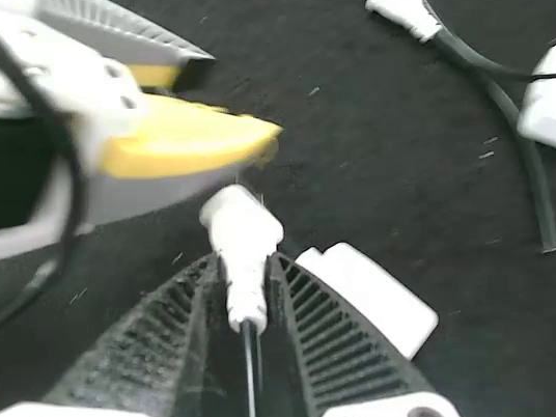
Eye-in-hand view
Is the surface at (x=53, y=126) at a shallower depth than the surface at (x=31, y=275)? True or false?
True

